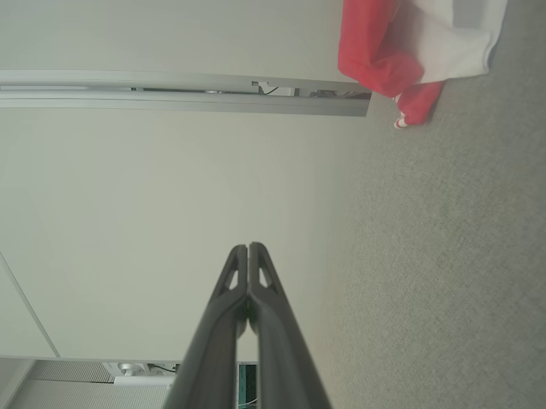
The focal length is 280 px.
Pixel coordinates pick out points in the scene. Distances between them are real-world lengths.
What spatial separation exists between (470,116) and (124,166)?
2.232 feet

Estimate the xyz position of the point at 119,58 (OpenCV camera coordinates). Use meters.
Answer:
(-0.315, -0.301, 0.565)

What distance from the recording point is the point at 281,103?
2.056 feet

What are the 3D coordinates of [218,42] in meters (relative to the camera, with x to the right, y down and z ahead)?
(-0.109, -0.319, 0.568)

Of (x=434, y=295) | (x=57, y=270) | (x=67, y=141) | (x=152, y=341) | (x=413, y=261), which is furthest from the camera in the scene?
(x=152, y=341)

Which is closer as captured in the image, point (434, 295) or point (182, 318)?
point (434, 295)

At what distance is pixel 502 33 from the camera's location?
16.3cm

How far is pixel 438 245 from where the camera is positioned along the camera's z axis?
0.201m

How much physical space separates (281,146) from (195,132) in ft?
0.655

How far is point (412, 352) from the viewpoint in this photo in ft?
0.723

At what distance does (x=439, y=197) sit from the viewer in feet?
0.670

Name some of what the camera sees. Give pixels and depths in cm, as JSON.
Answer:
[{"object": "garment", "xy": [393, 51], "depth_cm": 21.7}]

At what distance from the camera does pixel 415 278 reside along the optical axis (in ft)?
0.733

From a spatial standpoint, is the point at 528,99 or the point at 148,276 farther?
the point at 148,276

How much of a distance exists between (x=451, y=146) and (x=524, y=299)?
0.332 feet

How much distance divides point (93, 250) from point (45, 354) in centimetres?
56.8

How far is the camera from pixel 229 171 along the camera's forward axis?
68.5 cm

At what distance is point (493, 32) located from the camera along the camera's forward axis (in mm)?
168
